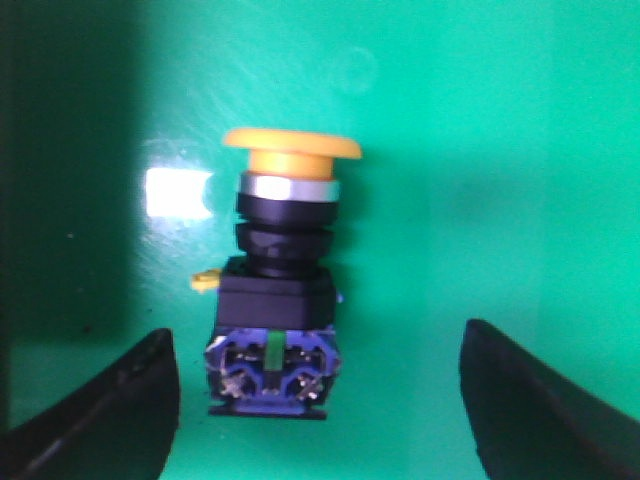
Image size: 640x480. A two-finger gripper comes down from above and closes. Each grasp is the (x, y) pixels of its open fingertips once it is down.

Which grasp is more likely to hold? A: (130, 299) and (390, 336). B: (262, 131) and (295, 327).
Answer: A

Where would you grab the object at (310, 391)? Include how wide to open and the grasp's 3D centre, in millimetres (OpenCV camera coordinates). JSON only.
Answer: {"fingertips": [[163, 257], [369, 274]], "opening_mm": 63, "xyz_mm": [-15, 12, 152]}

